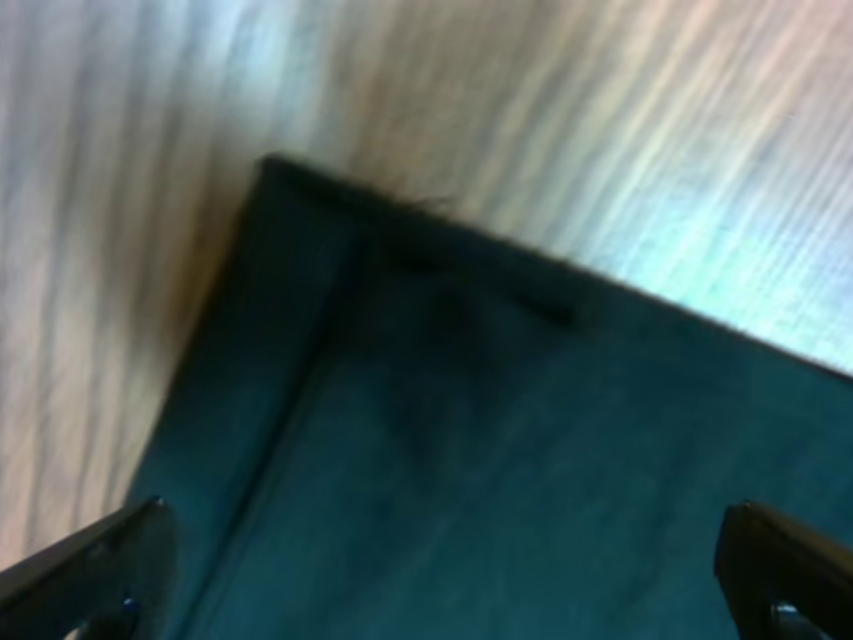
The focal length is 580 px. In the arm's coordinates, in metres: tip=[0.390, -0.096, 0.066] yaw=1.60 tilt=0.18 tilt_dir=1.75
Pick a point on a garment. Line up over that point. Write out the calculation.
Garment: pixel (466, 434)
Where the gripper would land: (402, 344)
Offset right in the image ≈ 0.018 m
Offset up in the image ≈ -0.032 m
Image right, in the arm's axes = (cos(yaw), sin(yaw)) = (cos(1.60), sin(1.60)) = (-0.029, 1.000)
Image up, in the arm's axes = (-sin(yaw), cos(yaw)) = (-1.000, -0.029)
Move = offset right × image right + offset up × image up = 0.018 × (-0.029, 1.000) + (-0.032) × (-1.000, -0.029) = (0.031, 0.019) m
New position = tip + move = (0.390, -0.096) + (0.031, 0.019) = (0.421, -0.077) m
Length of the move = √(0.031² + 0.019²) = 0.036 m
Lined up already (within 0.02 m)? 0.036 ≥ 0.02, so no
